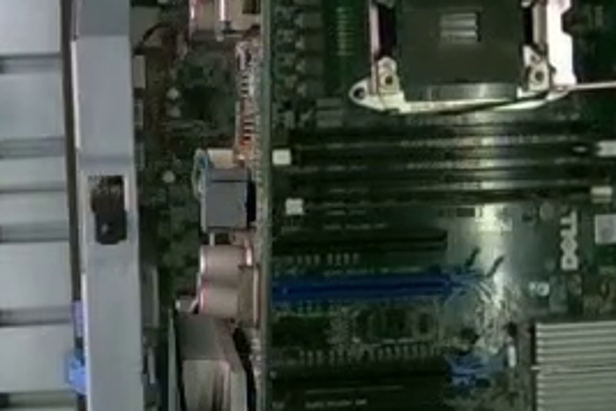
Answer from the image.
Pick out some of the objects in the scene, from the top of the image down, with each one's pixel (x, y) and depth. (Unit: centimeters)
1. blue plastic part: [349, 289], 41.7 cm
2. blue plastic part: [464, 370], 41.4 cm

